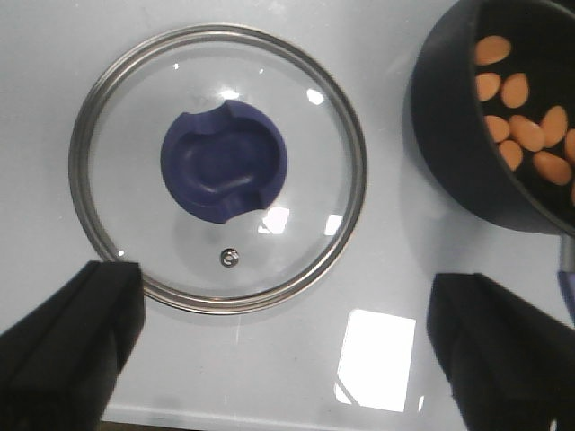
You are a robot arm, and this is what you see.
[INFO] 3D distance between the point at (558, 128) and the point at (297, 401) (cm): 24.3
[INFO] farther object (the pot at (449, 134) | the point at (357, 68)): point at (357, 68)
[INFO] distance to the point at (517, 89) minus distance to the point at (449, 160) (cm): 4.5
[INFO] the point at (505, 149) camera distance (cm): 28.9
[INFO] range the point at (357, 68) to the pot at (449, 134) (cm): 8.1
[INFO] est. distance the point at (449, 160) to the point at (527, 169) (cm): 8.1
[INFO] depth at the point at (527, 169) (cm): 29.2
[INFO] distance camera to the point at (558, 128) (cm): 29.2
